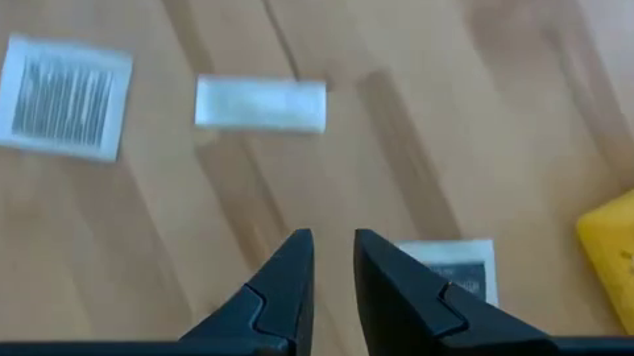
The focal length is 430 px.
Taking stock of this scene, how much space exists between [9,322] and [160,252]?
74 millimetres

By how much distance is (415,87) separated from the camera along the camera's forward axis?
208 millimetres

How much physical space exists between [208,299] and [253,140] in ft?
0.251

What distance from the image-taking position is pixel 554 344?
40 millimetres

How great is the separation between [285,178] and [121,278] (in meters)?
0.088

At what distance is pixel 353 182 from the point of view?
0.204m

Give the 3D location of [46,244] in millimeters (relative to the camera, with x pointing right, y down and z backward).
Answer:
(-123, 30, -190)

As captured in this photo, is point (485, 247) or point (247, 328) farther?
point (485, 247)

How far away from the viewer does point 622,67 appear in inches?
8.58

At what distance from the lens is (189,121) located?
198mm

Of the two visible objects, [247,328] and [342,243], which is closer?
[247,328]

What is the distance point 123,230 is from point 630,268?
0.217m

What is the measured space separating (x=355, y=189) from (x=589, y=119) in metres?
0.123

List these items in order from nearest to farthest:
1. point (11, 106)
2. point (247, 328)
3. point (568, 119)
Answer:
1. point (247, 328)
2. point (11, 106)
3. point (568, 119)

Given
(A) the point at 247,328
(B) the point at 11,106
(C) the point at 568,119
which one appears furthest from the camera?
(C) the point at 568,119

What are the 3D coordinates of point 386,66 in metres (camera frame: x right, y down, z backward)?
(0.033, -0.053, -0.208)

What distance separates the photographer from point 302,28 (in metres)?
0.205

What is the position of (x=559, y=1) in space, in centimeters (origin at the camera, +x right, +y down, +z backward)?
(12.1, -8.8, -21.7)

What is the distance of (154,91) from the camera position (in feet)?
0.648

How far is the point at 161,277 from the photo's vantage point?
19.4 cm

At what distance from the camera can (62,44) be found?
7.65 inches

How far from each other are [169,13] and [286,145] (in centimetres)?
8.3
